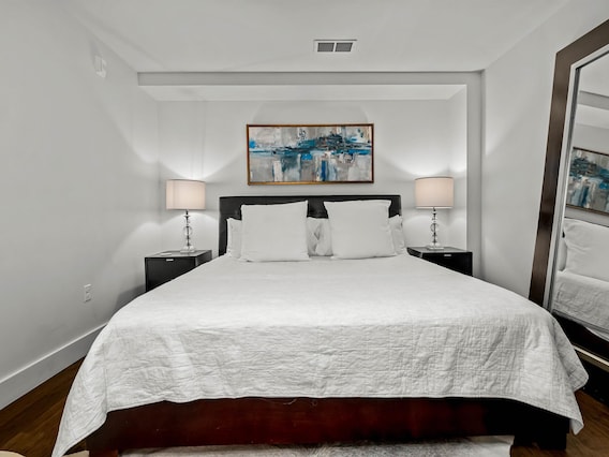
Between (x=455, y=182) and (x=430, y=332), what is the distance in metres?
2.65

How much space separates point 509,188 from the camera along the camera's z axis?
9.57 ft

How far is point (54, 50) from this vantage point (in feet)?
7.45

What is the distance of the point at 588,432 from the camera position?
63.0 inches

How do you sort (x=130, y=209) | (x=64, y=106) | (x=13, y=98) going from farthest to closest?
(x=130, y=209)
(x=64, y=106)
(x=13, y=98)

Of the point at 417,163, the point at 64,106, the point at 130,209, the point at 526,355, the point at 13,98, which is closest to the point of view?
the point at 526,355

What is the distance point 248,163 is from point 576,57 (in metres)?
2.85

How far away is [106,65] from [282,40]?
4.83 feet

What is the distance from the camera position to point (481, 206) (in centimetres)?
338

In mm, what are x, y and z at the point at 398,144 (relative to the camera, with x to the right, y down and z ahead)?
(1038, -928, 3752)

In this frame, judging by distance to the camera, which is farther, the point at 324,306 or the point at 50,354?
the point at 50,354

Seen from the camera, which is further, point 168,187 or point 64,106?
point 168,187

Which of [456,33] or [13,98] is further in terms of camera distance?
[456,33]

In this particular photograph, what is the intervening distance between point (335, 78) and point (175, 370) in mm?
2940

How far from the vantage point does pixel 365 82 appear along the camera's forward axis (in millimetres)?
3334

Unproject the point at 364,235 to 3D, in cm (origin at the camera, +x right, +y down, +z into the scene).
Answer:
(51, 6, 292)

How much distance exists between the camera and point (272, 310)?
1466 mm

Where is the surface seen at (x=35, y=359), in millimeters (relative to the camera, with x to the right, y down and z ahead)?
(-1645, 806, 2114)

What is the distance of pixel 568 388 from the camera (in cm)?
133

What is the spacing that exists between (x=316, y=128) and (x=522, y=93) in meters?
1.90

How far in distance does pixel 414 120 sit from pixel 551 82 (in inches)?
57.4

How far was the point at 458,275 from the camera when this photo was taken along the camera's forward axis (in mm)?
2122

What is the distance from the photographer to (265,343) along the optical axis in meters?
1.38
